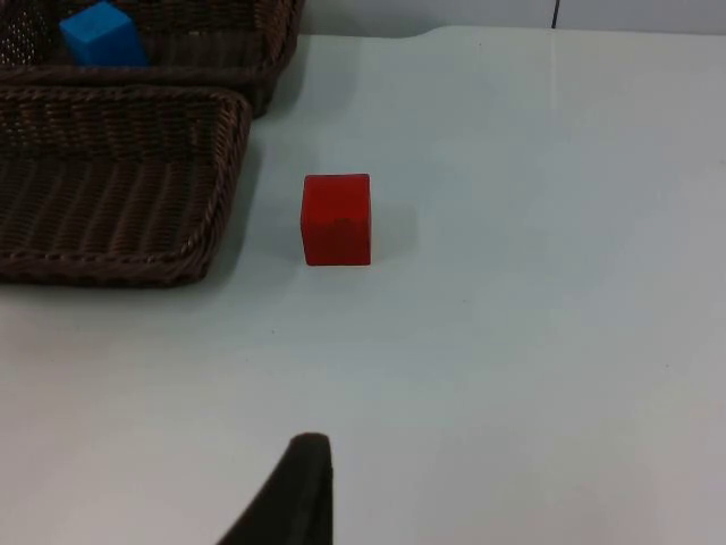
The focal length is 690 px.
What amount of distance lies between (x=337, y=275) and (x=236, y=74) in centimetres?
19.2

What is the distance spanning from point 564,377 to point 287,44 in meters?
0.36

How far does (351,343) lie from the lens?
47.3 centimetres

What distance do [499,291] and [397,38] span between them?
1.229 ft

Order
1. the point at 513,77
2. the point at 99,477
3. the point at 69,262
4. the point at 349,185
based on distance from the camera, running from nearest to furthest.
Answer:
1. the point at 99,477
2. the point at 69,262
3. the point at 349,185
4. the point at 513,77

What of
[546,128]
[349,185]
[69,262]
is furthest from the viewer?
[546,128]

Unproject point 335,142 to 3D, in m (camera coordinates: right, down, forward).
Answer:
(-0.023, -0.133, 0.615)

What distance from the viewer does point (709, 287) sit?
493 mm

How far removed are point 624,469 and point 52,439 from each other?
0.35 meters

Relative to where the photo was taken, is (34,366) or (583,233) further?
(583,233)

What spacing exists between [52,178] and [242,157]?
17.8cm

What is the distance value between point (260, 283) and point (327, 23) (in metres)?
0.37

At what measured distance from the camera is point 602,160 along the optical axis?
23.02 inches

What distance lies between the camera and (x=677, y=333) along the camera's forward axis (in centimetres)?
46.9

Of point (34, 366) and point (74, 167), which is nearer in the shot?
point (34, 366)

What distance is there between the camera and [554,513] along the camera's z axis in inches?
15.44

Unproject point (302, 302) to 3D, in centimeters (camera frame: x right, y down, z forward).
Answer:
(-4.3, 0.7, 49.8)

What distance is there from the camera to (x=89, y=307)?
1.651ft

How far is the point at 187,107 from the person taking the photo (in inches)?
21.96

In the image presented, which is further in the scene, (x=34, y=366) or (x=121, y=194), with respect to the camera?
(x=121, y=194)

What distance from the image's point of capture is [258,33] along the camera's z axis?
70.1 centimetres

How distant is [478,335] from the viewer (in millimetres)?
474

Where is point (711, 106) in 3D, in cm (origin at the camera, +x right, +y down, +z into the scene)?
(31.4, -16.7, 62.7)
